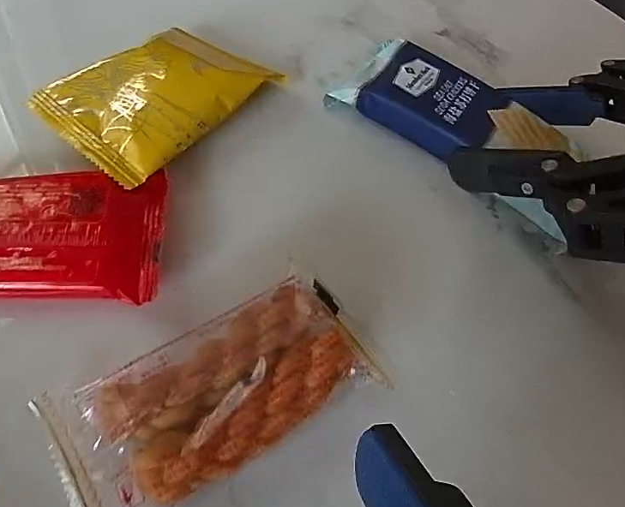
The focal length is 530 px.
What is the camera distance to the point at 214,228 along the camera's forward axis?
19.2 centimetres

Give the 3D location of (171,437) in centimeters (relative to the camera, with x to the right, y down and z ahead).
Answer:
(-3.6, 4.9, 13.0)

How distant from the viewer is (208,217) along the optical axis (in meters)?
0.194

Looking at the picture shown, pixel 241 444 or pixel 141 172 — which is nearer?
pixel 241 444

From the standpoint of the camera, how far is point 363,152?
0.740 feet

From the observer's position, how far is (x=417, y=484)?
90 mm

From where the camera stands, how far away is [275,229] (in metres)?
0.195

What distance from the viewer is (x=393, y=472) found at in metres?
0.095

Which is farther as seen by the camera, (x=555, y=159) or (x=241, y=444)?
(x=555, y=159)

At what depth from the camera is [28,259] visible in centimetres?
15.7

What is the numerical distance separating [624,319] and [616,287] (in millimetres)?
15

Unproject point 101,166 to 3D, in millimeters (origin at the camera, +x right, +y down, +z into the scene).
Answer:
(-78, -34, 185)

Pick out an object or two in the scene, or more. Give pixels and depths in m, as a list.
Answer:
- yellow pack [151,108]: 0.199 m

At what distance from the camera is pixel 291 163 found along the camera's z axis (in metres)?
0.216

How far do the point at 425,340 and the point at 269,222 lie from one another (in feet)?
0.234

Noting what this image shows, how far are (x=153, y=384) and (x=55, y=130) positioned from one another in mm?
121

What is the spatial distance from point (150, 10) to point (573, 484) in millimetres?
312

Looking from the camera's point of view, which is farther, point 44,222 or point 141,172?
point 141,172
